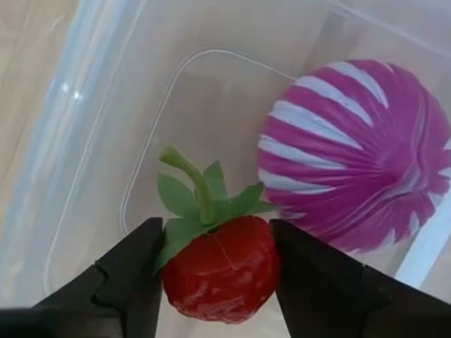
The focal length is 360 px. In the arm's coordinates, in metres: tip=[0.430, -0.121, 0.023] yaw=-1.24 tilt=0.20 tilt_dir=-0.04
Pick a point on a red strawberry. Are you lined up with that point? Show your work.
Red strawberry: pixel (221, 270)
Going straight down, the gripper lands at: (221, 238)
Gap right in the image ≈ -0.004 m
Gap up in the image ≈ 0.000 m
Image right, in the arm's axes = (cos(yaw), sin(yaw)) = (cos(-1.24), sin(-1.24)) = (0.325, -0.946)
Image up, in the arm's axes = (-sin(yaw), cos(yaw)) = (0.946, 0.325)
Move = gap right × image right + gap up × image up = -0.004 × (0.325, -0.946) + 0.000 × (0.946, 0.325) = (-0.001, 0.004) m
New position = tip + move = (0.430, -0.121) + (-0.001, 0.004) = (0.429, -0.117) m
Length of the move = √((-0.001)² + 0.004²) = 0.004 m
Lined up (within 0.02 m)? 0.004 < 0.02, so yes
